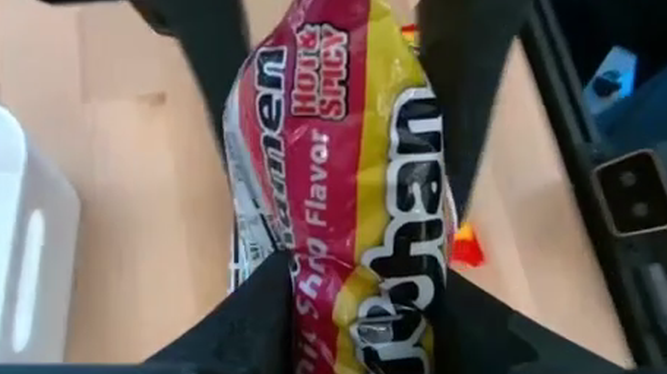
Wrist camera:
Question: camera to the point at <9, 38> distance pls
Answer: approximately 27 cm

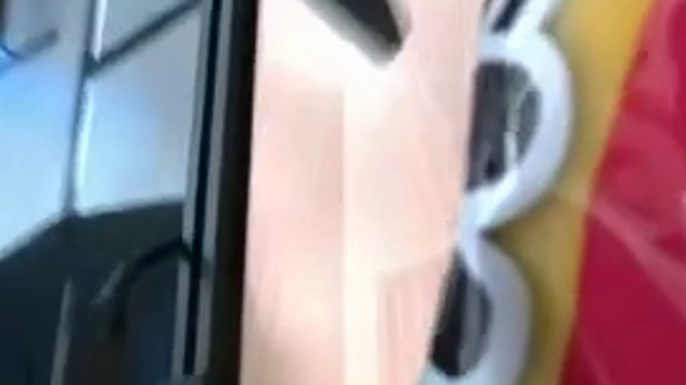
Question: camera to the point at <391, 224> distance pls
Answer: approximately 23 cm

